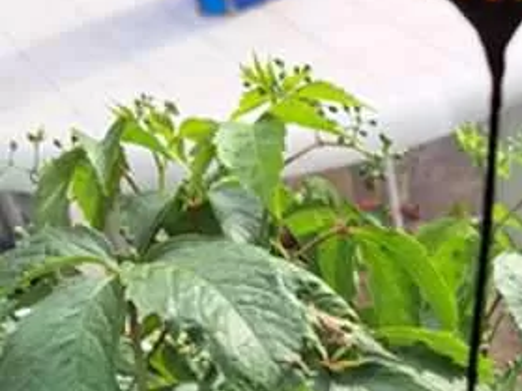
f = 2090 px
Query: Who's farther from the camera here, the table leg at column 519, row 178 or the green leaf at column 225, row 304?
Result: The table leg
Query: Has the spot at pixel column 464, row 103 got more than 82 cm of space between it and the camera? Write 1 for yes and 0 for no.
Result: 1
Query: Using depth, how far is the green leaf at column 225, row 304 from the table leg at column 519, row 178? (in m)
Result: 0.917 m
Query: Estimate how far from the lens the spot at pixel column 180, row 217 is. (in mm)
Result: 1127 mm
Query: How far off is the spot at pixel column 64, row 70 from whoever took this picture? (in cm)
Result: 181.2 cm
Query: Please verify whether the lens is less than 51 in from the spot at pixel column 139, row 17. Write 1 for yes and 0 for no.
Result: 0
